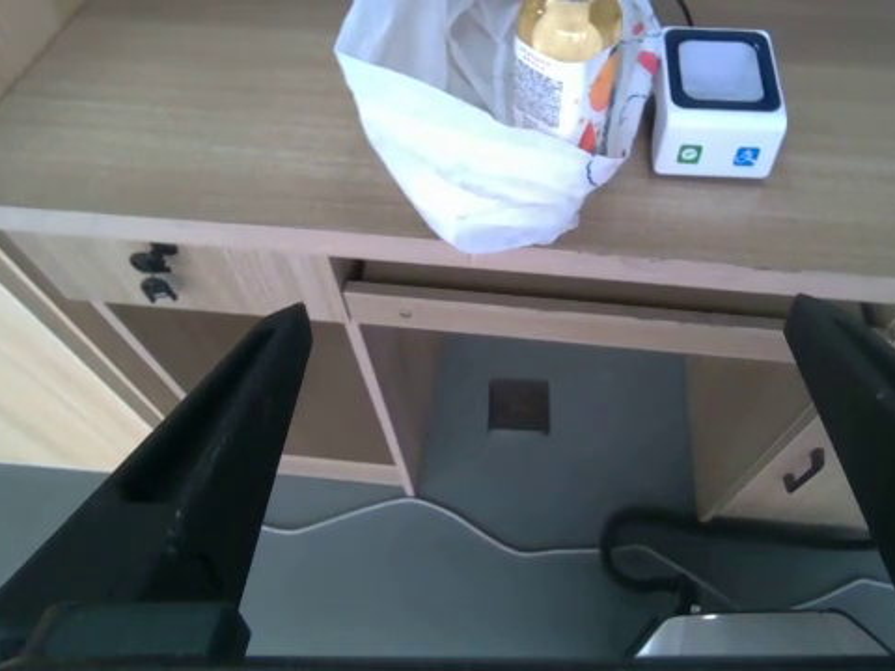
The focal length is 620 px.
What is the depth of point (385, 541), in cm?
105.2
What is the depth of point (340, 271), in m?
0.554
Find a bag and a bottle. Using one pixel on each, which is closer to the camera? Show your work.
Bag: at (498, 183), depth ≈ 42.7 cm
Bottle: at (569, 28), depth ≈ 38.2 cm
Depths: 38.2 < 42.7
Answer: bottle
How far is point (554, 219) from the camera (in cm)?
45.1
